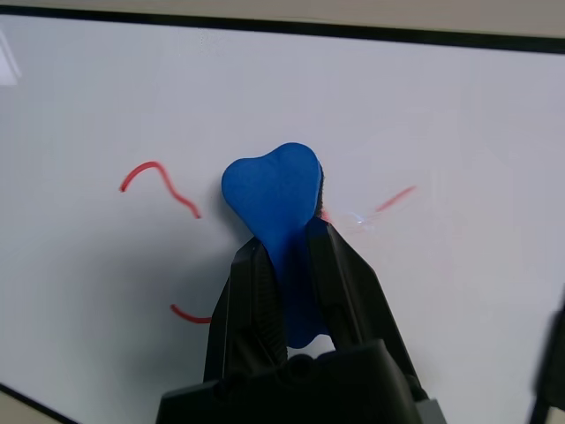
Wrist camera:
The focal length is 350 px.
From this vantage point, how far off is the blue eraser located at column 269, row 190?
Estimated at 126mm.
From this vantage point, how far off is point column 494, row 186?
Estimated at 133mm.
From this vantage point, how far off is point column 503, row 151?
Estimated at 132mm.
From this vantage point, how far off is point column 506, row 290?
Estimated at 133mm.
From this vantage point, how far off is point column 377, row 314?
Estimated at 82mm.
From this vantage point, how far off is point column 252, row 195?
Estimated at 127mm.
